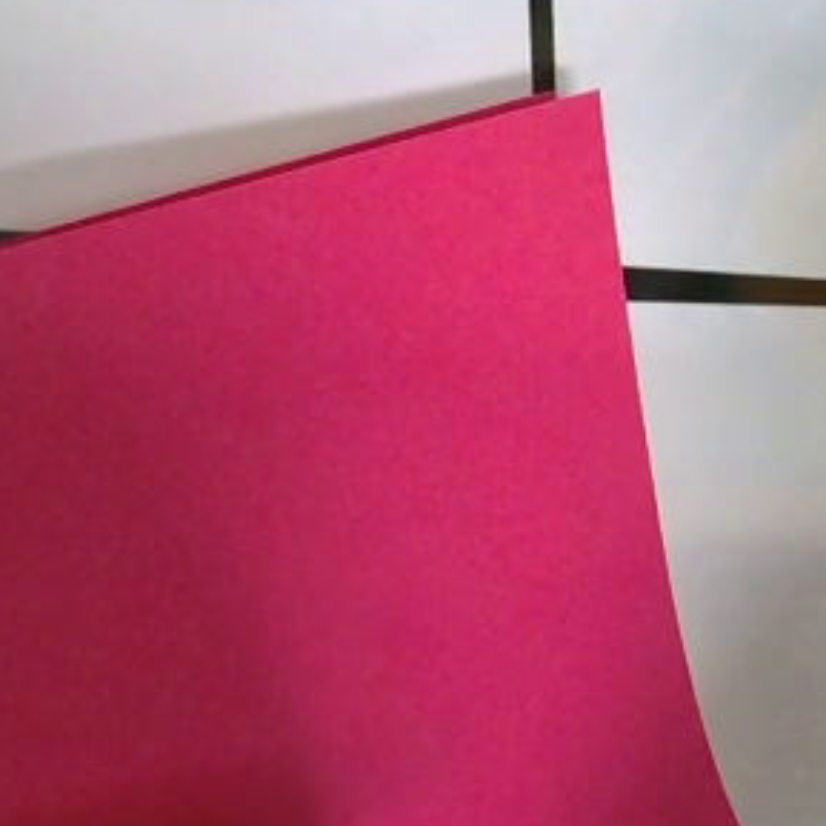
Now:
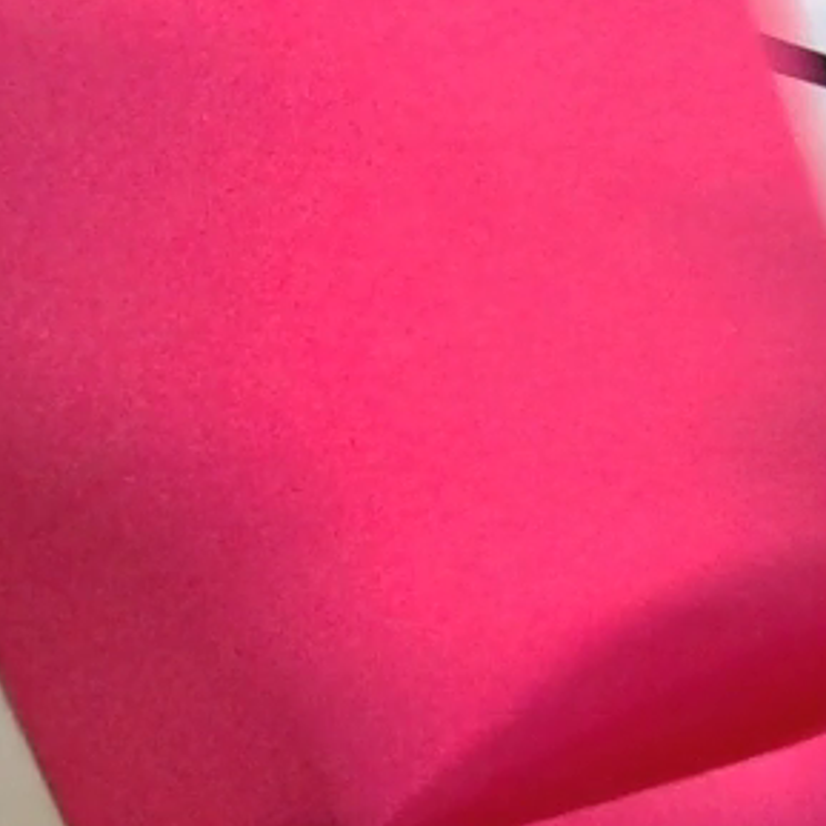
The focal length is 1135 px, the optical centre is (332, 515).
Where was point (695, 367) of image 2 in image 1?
[548, 625]
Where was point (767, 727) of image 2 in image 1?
out of view
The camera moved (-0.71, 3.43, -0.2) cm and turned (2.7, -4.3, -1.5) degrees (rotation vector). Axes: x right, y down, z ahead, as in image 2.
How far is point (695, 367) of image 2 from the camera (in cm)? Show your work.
Same point in image 1: (548, 625)
Lens distortion: small
Without the rotation = (548, 625) rotated by (-2.7, 4.3, 1.5) degrees = (636, 689)
Shift in y = 689 - 367 = 322 px
Pixels from centre = 689 - 515 = 174 px
Depth = (focal length × move down - pixels from centre × move ahead) / shift = (1135 × 3.43 - 174 × (-0.2)) / 322 = (3893.05 - (-34.8)) / 322 = 3927.85 / 322 = 12.2 cm
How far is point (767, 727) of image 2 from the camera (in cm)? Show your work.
Same point in image 1: out of view, so can't triangulate
Depth ≈ 13.3 cm
